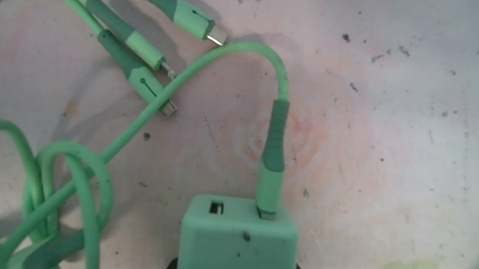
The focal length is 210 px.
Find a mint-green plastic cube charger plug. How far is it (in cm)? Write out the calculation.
Location: (237, 261)
Endpoints: (179, 253), (296, 264)
Apparent span = sqrt((296 - 179)^2 + (264 - 253)^2) = 118 px
Physical span ≈ 3.8 cm
Depth = focal length * physical span / apparent span = 210 * 3.8 / 118 = 6.8 cm
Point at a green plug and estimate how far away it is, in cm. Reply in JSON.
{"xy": [142, 80], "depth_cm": 8.5}
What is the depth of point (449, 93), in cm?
9.5
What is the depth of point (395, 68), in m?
0.09
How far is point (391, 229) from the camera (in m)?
0.10
